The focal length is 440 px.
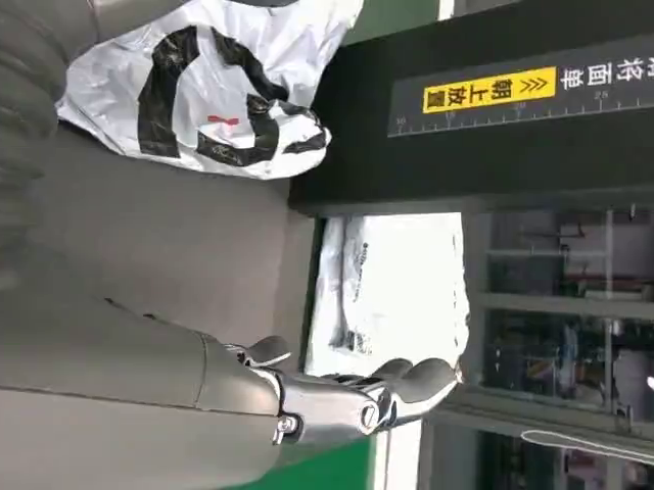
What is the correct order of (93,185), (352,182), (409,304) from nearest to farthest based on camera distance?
1. (93,185)
2. (352,182)
3. (409,304)

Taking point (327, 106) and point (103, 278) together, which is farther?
point (327, 106)

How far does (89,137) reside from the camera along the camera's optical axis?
0.24 m

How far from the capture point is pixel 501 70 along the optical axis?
1.003ft

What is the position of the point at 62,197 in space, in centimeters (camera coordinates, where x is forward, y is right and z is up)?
(22.8, -13.4, 2.4)

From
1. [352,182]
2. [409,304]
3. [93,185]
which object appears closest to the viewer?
[93,185]

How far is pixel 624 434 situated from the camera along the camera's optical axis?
1.93 meters

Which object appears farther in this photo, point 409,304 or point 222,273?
point 409,304

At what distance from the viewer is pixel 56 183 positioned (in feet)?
0.74

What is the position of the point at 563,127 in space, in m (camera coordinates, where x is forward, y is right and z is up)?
(0.275, 0.151, 0.075)

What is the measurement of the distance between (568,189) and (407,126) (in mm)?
126

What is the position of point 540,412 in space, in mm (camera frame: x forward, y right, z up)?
(2183, 1078, -851)

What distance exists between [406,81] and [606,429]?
226.5 centimetres

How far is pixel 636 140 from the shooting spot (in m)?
0.25

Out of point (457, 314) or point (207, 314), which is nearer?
point (207, 314)

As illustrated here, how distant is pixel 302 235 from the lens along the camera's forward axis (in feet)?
1.33

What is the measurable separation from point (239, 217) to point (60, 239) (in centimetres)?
13.2

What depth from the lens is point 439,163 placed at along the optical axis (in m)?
0.32

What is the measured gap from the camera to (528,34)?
0.30m

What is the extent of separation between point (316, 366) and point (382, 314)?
0.09 m

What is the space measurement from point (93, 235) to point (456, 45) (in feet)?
0.92

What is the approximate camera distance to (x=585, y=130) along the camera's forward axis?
268mm

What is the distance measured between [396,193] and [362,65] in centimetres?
12.3
